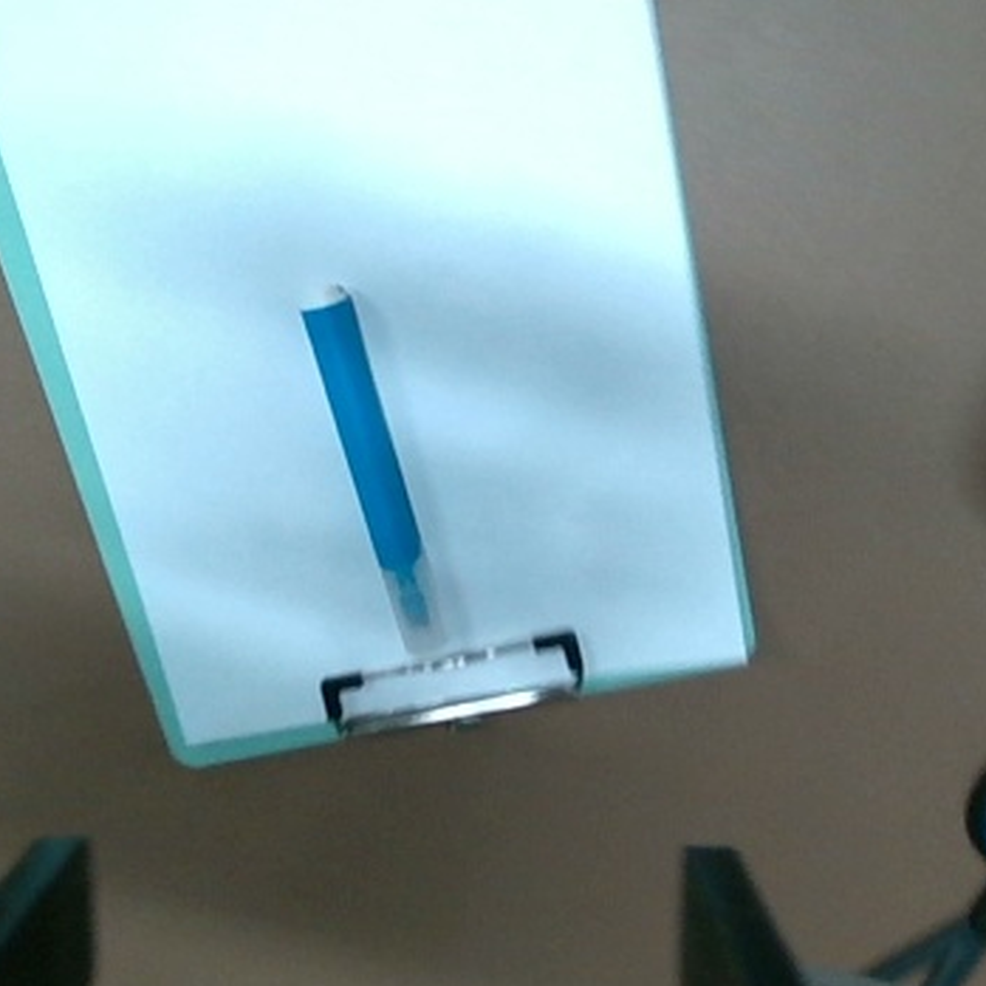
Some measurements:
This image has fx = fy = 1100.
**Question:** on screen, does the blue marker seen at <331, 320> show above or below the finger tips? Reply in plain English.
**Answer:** The blue marker seen at <331, 320> appears above the finger tips in the 2D image.

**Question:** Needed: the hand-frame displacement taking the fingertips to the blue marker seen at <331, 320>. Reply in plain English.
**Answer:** 0.031 m to the left, 0.089 m up and 0.199 m forward, gripper frame.

